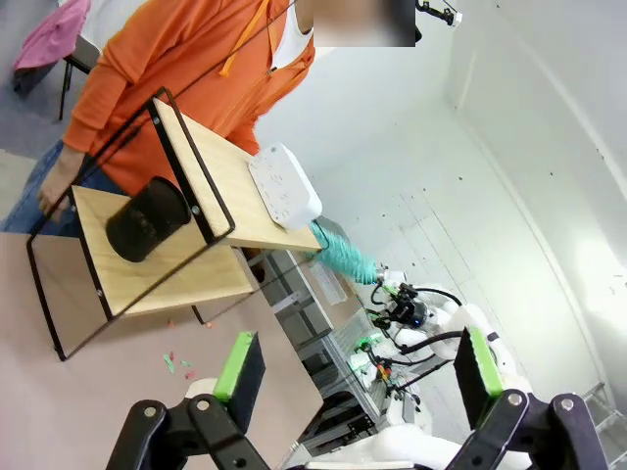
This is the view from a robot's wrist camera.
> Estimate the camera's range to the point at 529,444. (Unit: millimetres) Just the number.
81
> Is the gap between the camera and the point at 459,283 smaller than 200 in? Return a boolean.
true
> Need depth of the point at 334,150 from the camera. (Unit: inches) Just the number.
137.0
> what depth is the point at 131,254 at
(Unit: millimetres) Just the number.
457
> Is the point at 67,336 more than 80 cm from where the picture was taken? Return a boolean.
false
